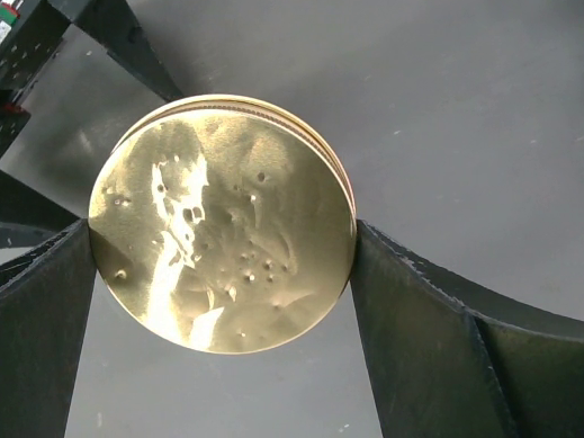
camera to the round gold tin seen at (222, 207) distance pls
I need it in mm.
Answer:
It's about 129 millimetres away.
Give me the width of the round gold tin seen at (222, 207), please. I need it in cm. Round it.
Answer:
Somewhere near 8 centimetres.
